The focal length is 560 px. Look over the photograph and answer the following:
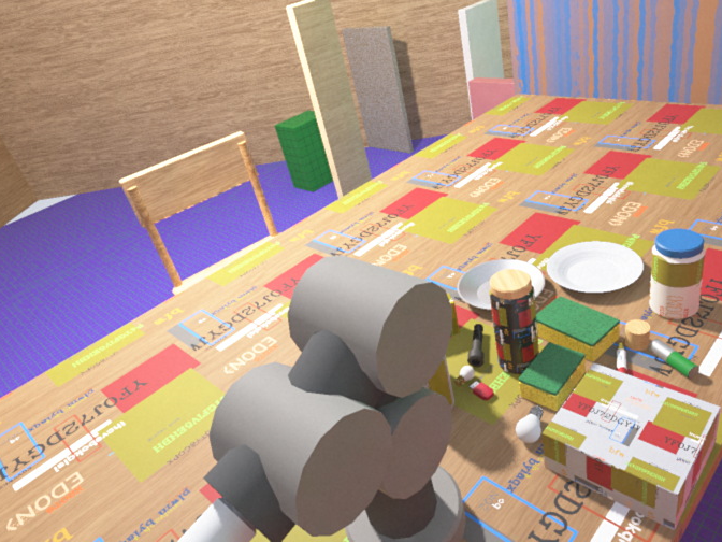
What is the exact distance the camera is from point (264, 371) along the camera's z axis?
1.620ft

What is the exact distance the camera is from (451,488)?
0.64m

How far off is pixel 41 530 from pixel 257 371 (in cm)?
51.4

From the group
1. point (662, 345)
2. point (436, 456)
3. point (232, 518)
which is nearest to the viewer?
point (232, 518)

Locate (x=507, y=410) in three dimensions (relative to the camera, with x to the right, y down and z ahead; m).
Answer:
(0.202, 0.192, 0.760)

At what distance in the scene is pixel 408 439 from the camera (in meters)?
0.51

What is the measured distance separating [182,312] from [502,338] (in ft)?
2.27

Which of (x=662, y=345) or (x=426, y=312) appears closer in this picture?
(x=426, y=312)

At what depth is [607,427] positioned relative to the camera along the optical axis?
624 millimetres

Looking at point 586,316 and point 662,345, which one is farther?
point 586,316

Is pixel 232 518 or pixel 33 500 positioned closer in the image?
pixel 232 518

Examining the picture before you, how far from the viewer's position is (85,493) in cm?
82.4

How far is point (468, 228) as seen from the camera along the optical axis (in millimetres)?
1205

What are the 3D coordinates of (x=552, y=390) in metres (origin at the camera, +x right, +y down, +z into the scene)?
(0.252, 0.158, 0.723)

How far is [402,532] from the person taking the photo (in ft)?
1.97

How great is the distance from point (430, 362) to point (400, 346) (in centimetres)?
5.3

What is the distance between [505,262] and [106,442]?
2.380 feet

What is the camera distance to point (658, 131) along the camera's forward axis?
140.7 centimetres

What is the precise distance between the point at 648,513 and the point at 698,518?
3.141 feet

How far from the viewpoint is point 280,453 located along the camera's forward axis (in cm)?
42.2

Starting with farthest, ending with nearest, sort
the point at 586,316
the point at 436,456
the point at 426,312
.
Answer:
the point at 586,316 → the point at 436,456 → the point at 426,312

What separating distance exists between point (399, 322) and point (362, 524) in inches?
11.60

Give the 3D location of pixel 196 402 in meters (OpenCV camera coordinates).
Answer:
(-0.264, 0.212, 0.932)
